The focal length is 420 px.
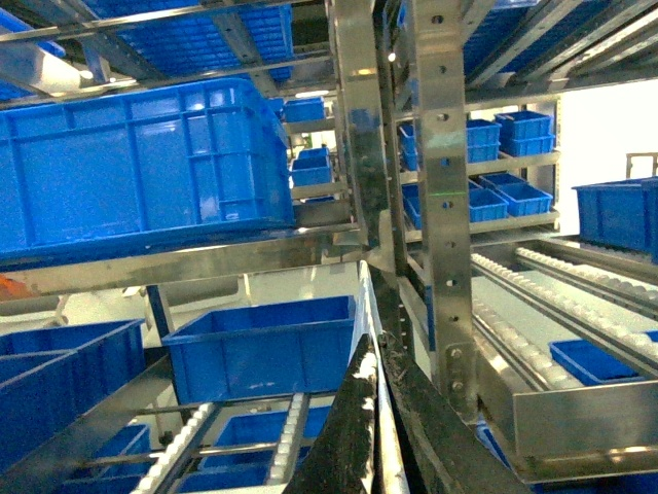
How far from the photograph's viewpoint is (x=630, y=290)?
809 mm

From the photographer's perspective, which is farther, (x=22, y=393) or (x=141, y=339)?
(x=141, y=339)

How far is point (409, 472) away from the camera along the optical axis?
0.249 feet

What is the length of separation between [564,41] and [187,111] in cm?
84.3

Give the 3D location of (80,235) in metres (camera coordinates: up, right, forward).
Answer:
(0.025, -0.299, 0.474)

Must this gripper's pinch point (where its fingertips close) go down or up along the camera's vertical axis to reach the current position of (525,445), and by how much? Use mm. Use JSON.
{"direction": "down", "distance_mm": 177}

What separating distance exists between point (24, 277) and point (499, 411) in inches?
22.47

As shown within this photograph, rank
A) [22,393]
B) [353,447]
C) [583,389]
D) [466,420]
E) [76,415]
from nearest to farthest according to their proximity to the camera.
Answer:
[353,447], [583,389], [466,420], [22,393], [76,415]

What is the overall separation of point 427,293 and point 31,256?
482 mm

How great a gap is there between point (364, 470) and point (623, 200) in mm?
1197

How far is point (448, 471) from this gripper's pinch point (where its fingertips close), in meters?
0.041

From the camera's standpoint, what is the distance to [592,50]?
3.169 ft

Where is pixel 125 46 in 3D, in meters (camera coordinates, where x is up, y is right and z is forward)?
(0.401, -0.407, 0.781)

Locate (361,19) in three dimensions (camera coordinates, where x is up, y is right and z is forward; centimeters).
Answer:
(25.7, 2.3, 44.4)

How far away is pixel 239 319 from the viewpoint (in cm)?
122.8

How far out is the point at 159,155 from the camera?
462 mm

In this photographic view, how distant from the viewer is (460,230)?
1.645ft

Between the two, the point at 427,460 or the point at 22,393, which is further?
the point at 22,393

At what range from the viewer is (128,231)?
47.1 cm

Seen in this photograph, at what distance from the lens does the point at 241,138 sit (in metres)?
0.460

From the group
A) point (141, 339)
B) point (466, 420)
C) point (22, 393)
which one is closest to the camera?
point (466, 420)

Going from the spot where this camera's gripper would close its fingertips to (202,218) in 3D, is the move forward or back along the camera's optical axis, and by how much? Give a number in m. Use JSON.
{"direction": "forward", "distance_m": 0.367}

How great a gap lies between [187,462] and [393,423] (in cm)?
91.2

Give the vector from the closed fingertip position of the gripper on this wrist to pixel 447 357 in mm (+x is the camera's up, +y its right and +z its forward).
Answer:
(-107, 130, 431)

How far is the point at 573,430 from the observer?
1.416 feet

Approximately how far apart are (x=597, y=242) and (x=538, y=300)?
0.449 m

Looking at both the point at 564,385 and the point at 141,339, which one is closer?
the point at 564,385
